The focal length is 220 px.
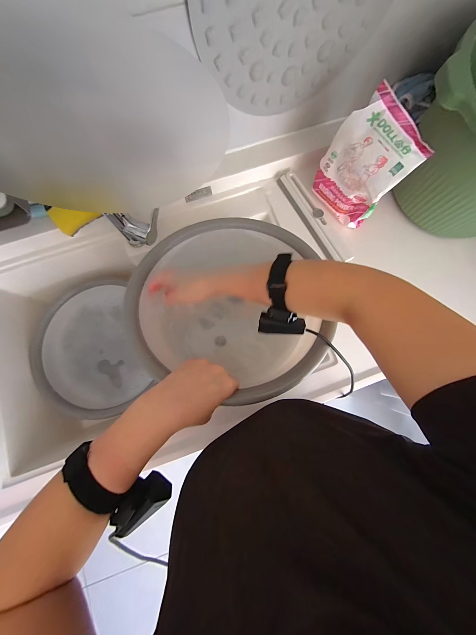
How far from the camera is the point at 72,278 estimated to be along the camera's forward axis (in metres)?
0.65

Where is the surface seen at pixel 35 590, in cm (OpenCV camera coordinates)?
(-16.8, 22.6, 18.1)

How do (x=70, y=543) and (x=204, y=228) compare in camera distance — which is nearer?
(x=70, y=543)

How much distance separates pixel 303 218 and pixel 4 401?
2.757ft

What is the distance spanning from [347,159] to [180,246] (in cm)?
39.2

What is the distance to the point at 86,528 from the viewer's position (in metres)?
0.21

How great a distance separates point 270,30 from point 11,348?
0.85 meters

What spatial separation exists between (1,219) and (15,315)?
0.24m

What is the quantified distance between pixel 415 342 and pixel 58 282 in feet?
2.68

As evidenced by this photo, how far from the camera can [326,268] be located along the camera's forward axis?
275mm

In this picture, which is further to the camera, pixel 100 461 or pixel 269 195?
pixel 269 195

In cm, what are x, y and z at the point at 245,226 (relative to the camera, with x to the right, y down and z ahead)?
(1.6, -20.1, 48.0)

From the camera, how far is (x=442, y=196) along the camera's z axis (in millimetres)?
464

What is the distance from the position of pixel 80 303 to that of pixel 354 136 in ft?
2.67

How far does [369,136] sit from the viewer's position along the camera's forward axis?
0.42 metres

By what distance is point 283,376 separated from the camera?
343 mm

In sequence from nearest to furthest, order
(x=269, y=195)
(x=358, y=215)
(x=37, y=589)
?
(x=37, y=589) < (x=358, y=215) < (x=269, y=195)

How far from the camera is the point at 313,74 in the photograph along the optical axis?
17.45 inches

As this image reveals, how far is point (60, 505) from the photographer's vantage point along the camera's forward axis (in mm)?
207

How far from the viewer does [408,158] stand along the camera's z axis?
0.40 metres

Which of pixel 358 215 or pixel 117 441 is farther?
pixel 358 215

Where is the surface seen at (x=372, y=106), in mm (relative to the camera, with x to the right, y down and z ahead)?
(249, -391, 405)

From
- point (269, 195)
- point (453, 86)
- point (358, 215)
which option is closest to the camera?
point (453, 86)
